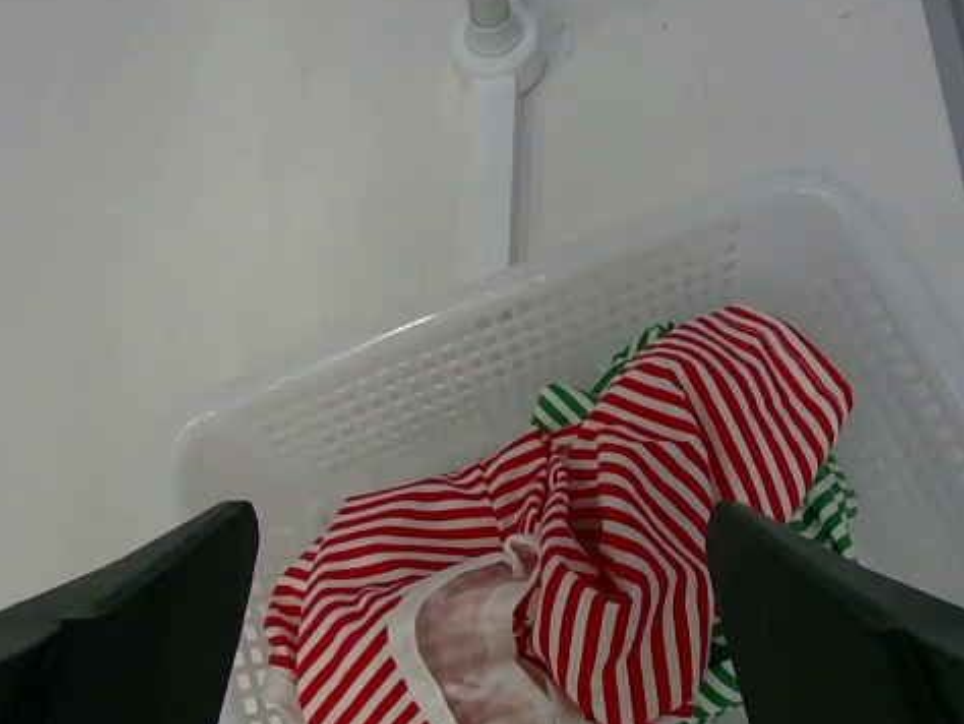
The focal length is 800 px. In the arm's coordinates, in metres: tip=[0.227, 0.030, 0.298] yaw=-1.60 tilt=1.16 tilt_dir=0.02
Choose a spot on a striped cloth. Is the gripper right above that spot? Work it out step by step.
Striped cloth: pixel (491, 631)
Going straight down, the gripper lands at: (534, 588)
Gap right in the picture ≈ -0.019 m
Gap up in the picture ≈ -0.016 m
Picture right, in the arm's axes = (cos(yaw), sin(yaw)) = (cos(-1.60), sin(-1.60)) = (-0.029, -1.000)
Picture up, in the arm's axes = (-sin(yaw), cos(yaw)) = (1.000, -0.029)
Move = gap right × picture right + gap up × picture up = -0.019 × (-0.029, -1.000) + (-0.016) × (1.000, -0.029) = (-0.015, 0.019) m
New position = tip + move = (0.227, 0.030) + (-0.015, 0.019) = (0.212, 0.049) m
Distance to move = √((-0.015)² + 0.019²) = 0.024 m
Lined up (within 0.02 m)? 0.024 ≥ 0.02, so no
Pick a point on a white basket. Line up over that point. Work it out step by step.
White basket: pixel (960, 519)
Going straight down, the gripper lands at: (534, 588)
Gap right in the picture ≈ 0.182 m
Gap up in the picture ≈ 0.029 m
Picture right, in the arm's axes = (cos(yaw), sin(yaw)) = (cos(-1.60), sin(-1.60)) = (-0.029, -1.000)
Picture up, in the arm's axes = (-sin(yaw), cos(yaw)) = (1.000, -0.029)
Move = gap right × picture right + gap up × picture up = 0.182 × (-0.029, -1.000) + 0.029 × (1.000, -0.029) = (0.024, -0.183) m
New position = tip + move = (0.227, 0.030) + (0.024, -0.183) = (0.251, -0.153) m
Distance to move = √(0.024² + (-0.183)²) = 0.185 m
Lined up before the move (within 0.02 m)? 0.185 ≥ 0.02, so no
